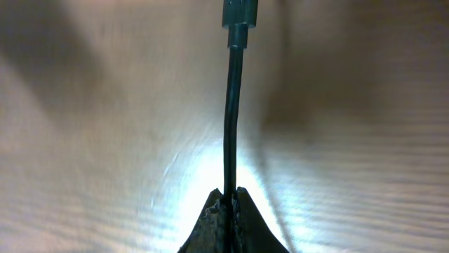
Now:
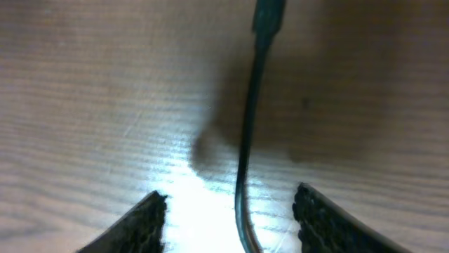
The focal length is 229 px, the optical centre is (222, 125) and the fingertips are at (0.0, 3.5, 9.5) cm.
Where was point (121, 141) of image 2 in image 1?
[162, 178]
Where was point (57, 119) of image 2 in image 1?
[114, 162]
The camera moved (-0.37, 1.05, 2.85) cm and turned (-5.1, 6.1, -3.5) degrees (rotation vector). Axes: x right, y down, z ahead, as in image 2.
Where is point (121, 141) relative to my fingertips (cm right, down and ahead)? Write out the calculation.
Match in image 1: (162, 178)
Lens distortion: small
Corrected for the turn = (162, 178) rotated by (5.1, -6.1, 3.5) degrees = (134, 154)
Shift in x = 134 − 121 = 13 px
Pixels from centre = 134 − 222 = -88 px
Depth = (focal length × move right − pixels from centre × move ahead) / shift = (229 × (-0.37) − (-88) × 2.85) / 13 = (-84.73 − (-250.8)) / 13 = 166.07 / 13 = 12.8 cm
Right of the camera = (x − centre x) × depth / focal length = (121 − 222) × 12.8 / 229 = -5.6 cm
Down from the camera = (y − centre y) × depth / focal length = (141 − 125) × 12.8 / 229 = 0.9 cm
Offset = (right, down, depth) − fingertips = (-5.6, 0.9, 12.8) − (0.0, 3.5, 9.5) = (-5.6, -2.6, 3.3) cm
Between the fingers? no
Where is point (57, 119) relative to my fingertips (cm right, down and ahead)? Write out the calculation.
Match in image 1: (114, 162)
Lens distortion: small
Corrected for the turn = (114, 162) rotated by (5.1, -6.1, 3.5) degrees = (82, 135)
Shift in x = 82 − 57 = 25 px
Pixels from centre = 82 − 222 = -140 px
Depth = (focal length × move right − pixels from centre × move ahead) / shift = (229 × (-0.37) − (-140) × 2.85) / 25 = (-84.73 − (-399)) / 25 = 314.27 / 25 = 12.6 cm
Right of the camera = (x − centre x) × depth / focal length = (57 − 222) × 12.6 / 229 = -9.1 cm
Down from the camera = (y − centre y) × depth / focal length = (119 − 125) × 12.6 / 229 = -0.3 cm
Offset = (right, down, depth) − fingertips = (-9.1, -0.3, 12.6) − (0.0, 3.5, 9.5) = (-9.1, -3.8, 3.1) cm
Between the fingers? no
